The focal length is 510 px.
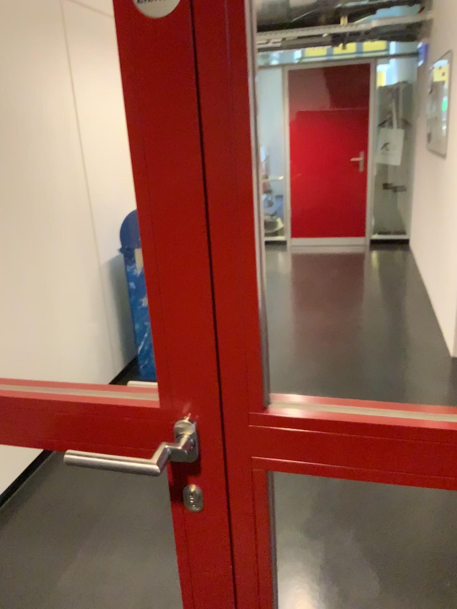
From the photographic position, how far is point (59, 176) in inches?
100.0

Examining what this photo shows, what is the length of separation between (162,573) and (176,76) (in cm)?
173

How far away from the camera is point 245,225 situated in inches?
23.8

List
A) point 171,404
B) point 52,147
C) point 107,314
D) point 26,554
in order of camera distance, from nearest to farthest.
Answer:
point 171,404 → point 26,554 → point 52,147 → point 107,314

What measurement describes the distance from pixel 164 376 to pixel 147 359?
2.58 metres

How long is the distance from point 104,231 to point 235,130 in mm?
2571

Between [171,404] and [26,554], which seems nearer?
[171,404]

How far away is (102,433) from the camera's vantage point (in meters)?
0.77

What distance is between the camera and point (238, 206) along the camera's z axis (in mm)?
602

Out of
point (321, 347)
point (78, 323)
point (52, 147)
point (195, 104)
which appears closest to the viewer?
point (195, 104)

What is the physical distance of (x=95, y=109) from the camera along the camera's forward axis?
285cm

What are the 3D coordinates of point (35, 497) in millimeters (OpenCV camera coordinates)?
(-842, 846, 2221)

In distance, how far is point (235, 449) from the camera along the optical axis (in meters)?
0.72

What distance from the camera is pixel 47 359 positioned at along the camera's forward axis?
8.15 ft

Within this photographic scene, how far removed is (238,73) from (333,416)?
17.4 inches

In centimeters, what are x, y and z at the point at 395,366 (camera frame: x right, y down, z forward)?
(49, 19, 152)

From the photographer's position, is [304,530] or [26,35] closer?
[304,530]

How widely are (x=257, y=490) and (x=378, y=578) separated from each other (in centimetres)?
129

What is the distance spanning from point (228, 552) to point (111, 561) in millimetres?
1297

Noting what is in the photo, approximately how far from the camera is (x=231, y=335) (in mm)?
662

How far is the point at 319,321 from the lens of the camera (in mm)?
1565

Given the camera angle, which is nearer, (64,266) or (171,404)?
(171,404)

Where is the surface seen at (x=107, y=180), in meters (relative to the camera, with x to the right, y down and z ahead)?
(-0.72, -0.72, 3.00)
